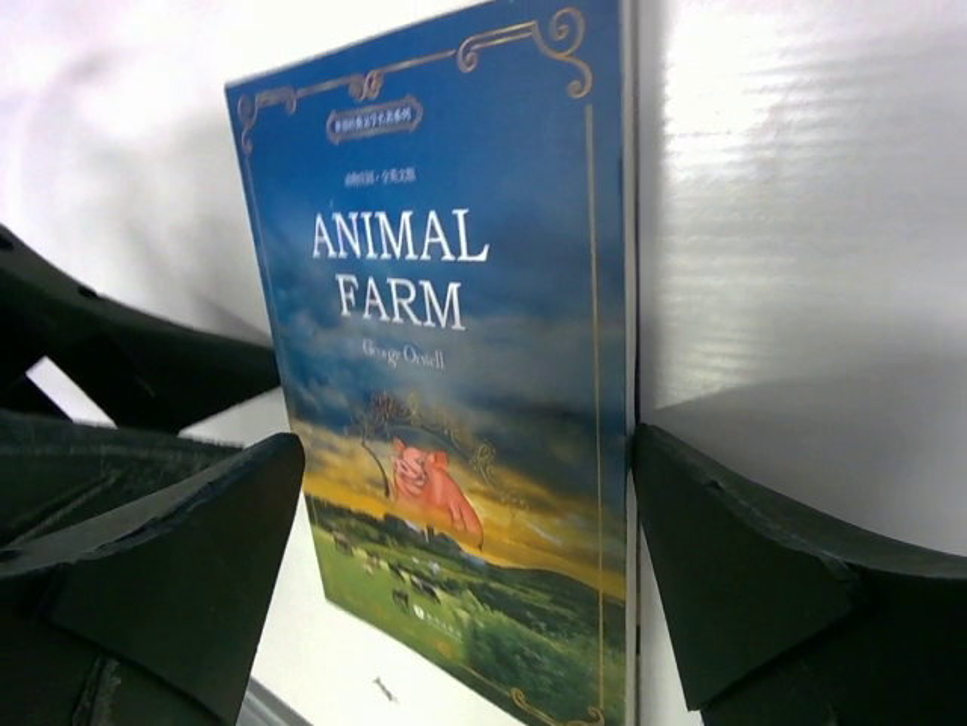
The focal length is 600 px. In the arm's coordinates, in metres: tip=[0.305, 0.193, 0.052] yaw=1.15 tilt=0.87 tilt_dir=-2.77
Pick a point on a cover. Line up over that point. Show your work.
Cover: pixel (454, 333)
Going straight down, the gripper lands at: (498, 428)
Gap right in the image ≈ -0.013 m
Gap up in the image ≈ 0.025 m
Image right, in the arm's axes = (cos(yaw), sin(yaw)) = (cos(1.15), sin(1.15)) = (0.408, 0.913)
Image up, in the arm's axes = (-sin(yaw), cos(yaw)) = (-0.913, 0.408)
Move = gap right * image right + gap up * image up = -0.013 * (0.408, 0.913) + 0.025 * (-0.913, 0.408) = (-0.028, -0.002) m
New position = tip + move = (0.305, 0.193) + (-0.028, -0.002) = (0.277, 0.191) m
Length of the move = sqrt((-0.028)^2 + (-0.002)^2) = 0.028 m
Lined up before the move (within 0.02 m)? 0.028 >= 0.02, so no
